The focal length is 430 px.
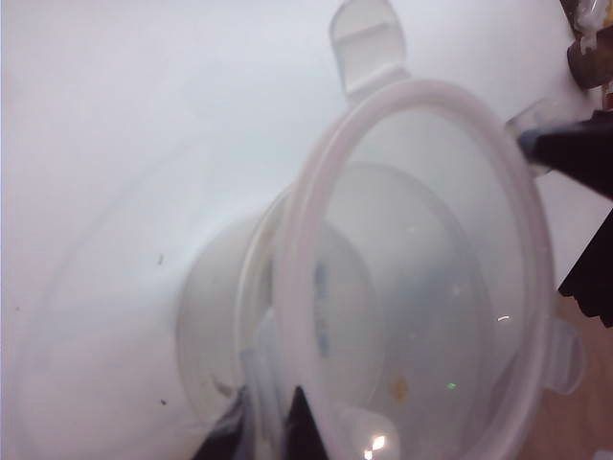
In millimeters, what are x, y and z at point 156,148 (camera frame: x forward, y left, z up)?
(211, 76, 40)

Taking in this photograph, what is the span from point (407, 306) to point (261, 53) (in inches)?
6.83

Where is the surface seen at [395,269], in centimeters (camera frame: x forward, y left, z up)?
(25.0, -4.6, -2.2)

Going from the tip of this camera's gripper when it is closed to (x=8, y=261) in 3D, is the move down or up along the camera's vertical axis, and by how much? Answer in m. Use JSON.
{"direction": "up", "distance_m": 0.027}

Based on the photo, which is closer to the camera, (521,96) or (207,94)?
(207,94)

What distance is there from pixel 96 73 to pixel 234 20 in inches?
3.63

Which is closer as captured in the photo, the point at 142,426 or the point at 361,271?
the point at 142,426

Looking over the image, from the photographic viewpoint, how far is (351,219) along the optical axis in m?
0.246

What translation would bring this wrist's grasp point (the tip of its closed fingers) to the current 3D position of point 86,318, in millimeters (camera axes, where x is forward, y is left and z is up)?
(85, 84, 2)

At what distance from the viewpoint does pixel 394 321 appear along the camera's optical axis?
0.815ft

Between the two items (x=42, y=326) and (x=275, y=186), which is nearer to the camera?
(x=42, y=326)

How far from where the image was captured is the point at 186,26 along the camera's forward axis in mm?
232

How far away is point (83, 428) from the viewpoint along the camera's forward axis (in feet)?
0.566

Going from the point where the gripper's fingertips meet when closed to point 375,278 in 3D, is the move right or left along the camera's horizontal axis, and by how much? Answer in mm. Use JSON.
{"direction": "right", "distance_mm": 45}

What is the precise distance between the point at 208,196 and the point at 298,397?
15.3 centimetres

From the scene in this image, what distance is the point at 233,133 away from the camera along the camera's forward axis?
0.241 meters

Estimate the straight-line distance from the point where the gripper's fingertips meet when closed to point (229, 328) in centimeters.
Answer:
11.6

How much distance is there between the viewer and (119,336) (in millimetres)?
186

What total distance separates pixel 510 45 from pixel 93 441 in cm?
55.8

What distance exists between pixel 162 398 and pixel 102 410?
0.025m

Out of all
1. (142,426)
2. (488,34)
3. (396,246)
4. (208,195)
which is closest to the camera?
(142,426)

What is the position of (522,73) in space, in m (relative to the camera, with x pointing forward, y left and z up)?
(0.525, -0.250, 0.190)

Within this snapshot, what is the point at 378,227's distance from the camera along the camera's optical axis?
24.6cm

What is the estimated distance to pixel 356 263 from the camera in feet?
0.813

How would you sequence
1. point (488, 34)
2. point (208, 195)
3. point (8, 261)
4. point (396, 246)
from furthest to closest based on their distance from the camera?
point (488, 34), point (396, 246), point (208, 195), point (8, 261)

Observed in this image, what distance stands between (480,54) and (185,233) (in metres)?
0.391

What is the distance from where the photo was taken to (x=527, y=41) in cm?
55.2
